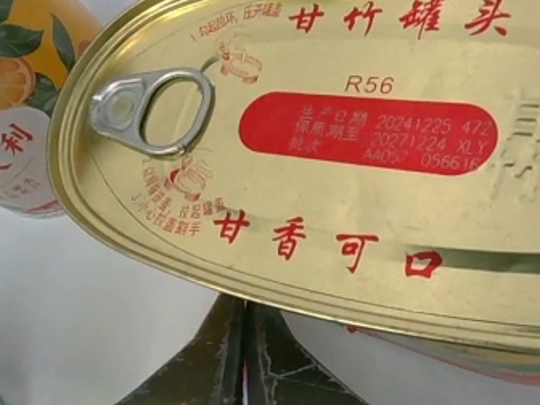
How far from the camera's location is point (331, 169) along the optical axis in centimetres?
11.1

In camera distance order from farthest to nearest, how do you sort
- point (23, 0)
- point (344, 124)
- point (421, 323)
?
point (23, 0)
point (344, 124)
point (421, 323)

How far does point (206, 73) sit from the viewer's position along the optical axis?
0.439 ft

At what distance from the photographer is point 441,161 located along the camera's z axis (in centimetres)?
10.4

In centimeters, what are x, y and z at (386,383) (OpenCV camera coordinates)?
(2.6, 4.0, 13.7)

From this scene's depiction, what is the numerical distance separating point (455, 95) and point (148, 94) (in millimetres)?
65

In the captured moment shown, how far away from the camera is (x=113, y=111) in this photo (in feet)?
0.456

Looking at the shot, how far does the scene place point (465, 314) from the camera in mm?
92

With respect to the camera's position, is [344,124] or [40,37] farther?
[40,37]

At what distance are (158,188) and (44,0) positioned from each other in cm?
6.6

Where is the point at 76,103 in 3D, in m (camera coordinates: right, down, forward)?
(-0.045, -0.023, 0.145)

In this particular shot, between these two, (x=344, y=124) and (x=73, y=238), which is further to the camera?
(x=73, y=238)

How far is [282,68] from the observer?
0.125 metres

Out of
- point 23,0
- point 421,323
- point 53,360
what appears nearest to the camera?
point 421,323

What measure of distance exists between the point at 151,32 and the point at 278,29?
33 millimetres

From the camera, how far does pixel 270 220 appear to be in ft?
0.365

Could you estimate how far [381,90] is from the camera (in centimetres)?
11.4

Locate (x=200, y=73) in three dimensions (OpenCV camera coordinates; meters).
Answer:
(-0.015, -0.027, 0.134)

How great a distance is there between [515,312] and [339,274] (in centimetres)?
2.7

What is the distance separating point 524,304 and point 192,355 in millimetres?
51

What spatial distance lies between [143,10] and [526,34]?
0.276ft

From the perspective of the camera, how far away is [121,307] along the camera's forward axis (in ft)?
0.560

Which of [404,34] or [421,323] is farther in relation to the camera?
[404,34]
